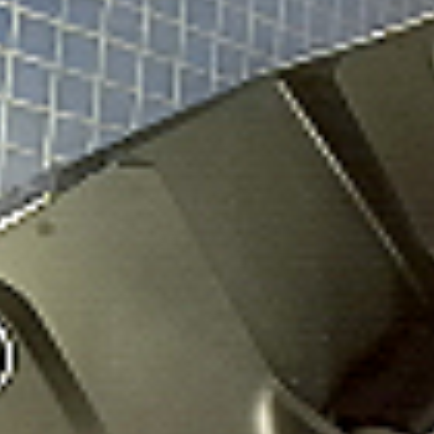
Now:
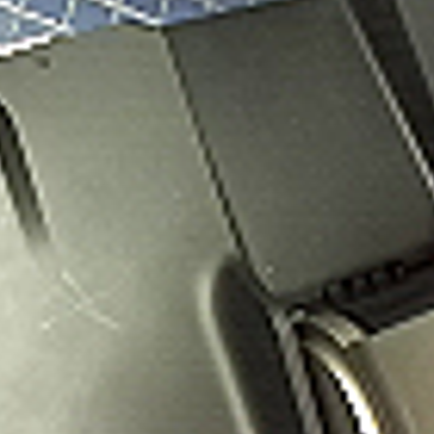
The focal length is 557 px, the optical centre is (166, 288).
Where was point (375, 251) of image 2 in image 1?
[368, 334]
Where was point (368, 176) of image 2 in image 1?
[349, 264]
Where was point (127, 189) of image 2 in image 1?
[165, 349]
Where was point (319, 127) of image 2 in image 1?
[298, 225]
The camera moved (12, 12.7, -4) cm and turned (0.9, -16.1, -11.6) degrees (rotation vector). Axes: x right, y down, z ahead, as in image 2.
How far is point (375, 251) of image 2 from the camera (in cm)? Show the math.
Same point in image 1: (368, 334)
Lens distortion: small
With the camera's turn undone = (368, 334) rotated by (-0.9, 16.1, 11.6) degrees = (553, 414)
Parallax in x = 553 - 375 = 178 px
Pixels from centre = 553 - 166 = 387 px
Depth = (focal length * move right - pixels from centre * move ahead) / parallax = (557 * 12 - 387 * (-4)) / 178 = (6684 - (-1548)) / 178 = 8232 / 178 = 46.2 cm
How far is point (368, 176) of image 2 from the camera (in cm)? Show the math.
Same point in image 1: (349, 264)
Lens distortion: small
With the camera's turn undone = (349, 264) rotated by (-0.9, 16.1, 11.6) degrees = (545, 330)
Parallax in x = 545 - 368 = 177 px
Pixels from centre = 545 - 166 = 379 px
Depth = (focal length * move right - pixels from centre * move ahead) / parallax = (557 * 12 - 379 * (-4)) / 177 = (6684 - (-1516)) / 177 = 8200 / 177 = 46.3 cm
